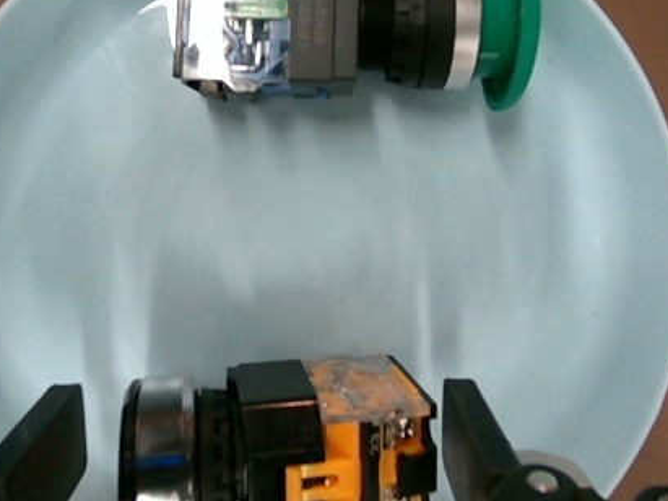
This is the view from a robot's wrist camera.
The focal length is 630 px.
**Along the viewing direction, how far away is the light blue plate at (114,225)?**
~6.5 in

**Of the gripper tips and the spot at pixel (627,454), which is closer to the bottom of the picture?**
The spot at pixel (627,454)

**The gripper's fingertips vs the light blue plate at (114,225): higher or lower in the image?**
Lower

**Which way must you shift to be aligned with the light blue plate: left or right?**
Left

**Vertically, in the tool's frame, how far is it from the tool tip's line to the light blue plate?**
1.8 in up

